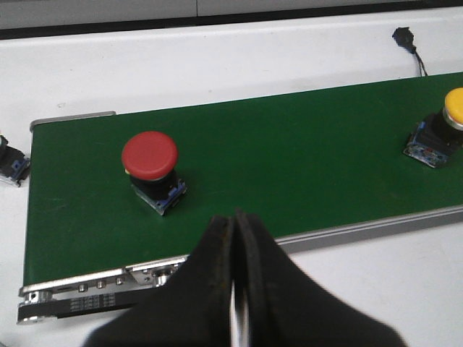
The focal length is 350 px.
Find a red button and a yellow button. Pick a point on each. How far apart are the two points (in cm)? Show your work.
Red button: pixel (150, 155), depth ≈ 25.2 cm
Yellow button: pixel (452, 110), depth ≈ 29.5 cm
Offset in the image plane ≈ 24.3 cm
Depth offset = 29.5 − 25.2 = 4.3 cm
Distance = √(offset in the image plane² + depth offset²) = √(24.3² + 4.3²) = 24.7 cm
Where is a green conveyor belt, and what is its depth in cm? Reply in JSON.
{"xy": [311, 160], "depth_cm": 33.8}
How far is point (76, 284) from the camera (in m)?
0.28
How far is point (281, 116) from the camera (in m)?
0.36
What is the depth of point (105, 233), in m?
0.29
